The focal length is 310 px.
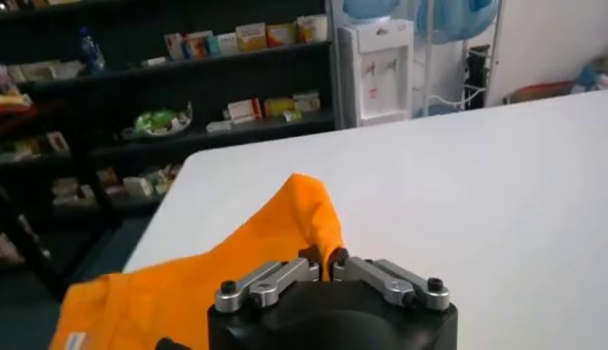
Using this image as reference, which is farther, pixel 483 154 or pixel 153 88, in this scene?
pixel 153 88

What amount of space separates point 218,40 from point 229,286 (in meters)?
1.695

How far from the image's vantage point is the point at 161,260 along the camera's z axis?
37.8 cm

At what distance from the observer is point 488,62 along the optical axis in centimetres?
167.4

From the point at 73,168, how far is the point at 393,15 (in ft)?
7.090

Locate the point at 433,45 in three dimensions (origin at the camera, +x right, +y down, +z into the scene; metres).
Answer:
(0.740, -0.756, 1.789)

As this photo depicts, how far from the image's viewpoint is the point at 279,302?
0.523 feet

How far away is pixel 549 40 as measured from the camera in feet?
6.089

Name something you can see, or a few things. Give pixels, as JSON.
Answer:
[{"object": "fabric", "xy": [238, 251]}]

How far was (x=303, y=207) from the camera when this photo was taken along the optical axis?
26.1 cm

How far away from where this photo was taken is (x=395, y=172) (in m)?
0.479

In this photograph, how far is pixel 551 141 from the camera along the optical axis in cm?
49.6

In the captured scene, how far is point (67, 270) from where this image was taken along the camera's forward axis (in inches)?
62.10

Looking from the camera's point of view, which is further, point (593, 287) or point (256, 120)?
point (256, 120)

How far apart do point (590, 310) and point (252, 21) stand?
178.5cm

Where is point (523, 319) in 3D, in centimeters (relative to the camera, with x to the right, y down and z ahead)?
(18.4, 12.0, 26.1)

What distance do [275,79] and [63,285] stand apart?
1.481 metres

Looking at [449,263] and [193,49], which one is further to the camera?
[193,49]
